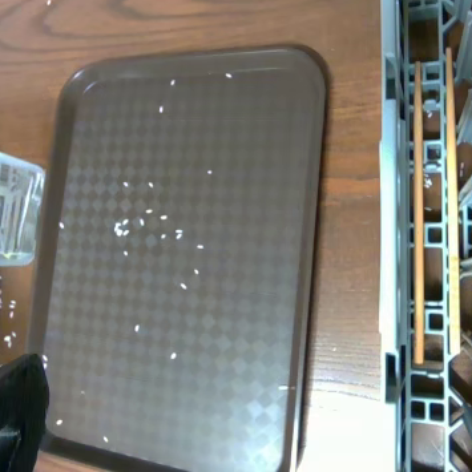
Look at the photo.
Would you say the brown tray at (174, 254) is less than 26 cm from the gripper's fingertips?
Answer:
nope
